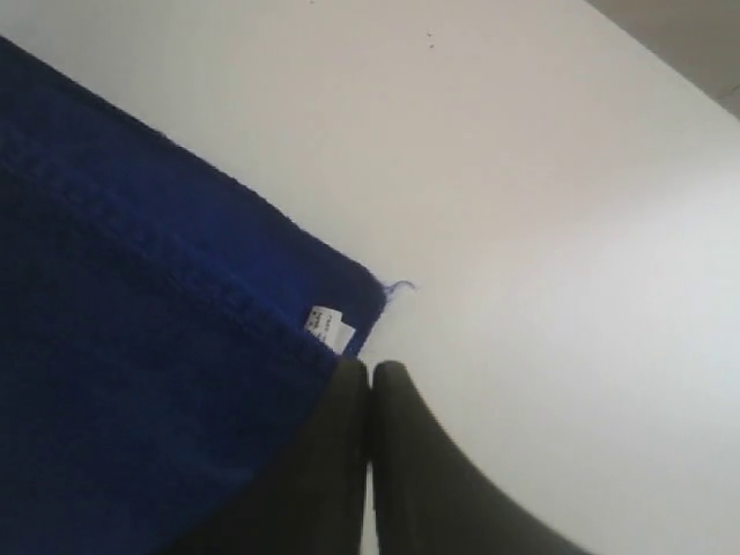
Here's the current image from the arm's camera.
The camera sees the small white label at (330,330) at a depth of 9.2 in.
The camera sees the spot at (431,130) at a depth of 10.9 in.
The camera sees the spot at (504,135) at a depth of 11.5 in.
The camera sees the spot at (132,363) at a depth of 8.3 in.
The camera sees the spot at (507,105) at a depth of 11.7 in.
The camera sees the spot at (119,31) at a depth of 9.3 in.
